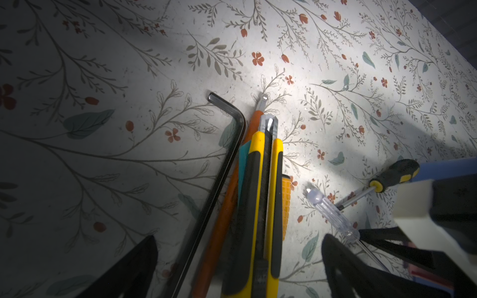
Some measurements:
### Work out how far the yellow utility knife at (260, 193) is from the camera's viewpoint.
0.132 m

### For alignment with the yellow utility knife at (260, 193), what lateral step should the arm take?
Right by 0.018 m

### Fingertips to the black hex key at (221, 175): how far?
0.068 m

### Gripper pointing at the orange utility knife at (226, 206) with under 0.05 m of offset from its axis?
Yes

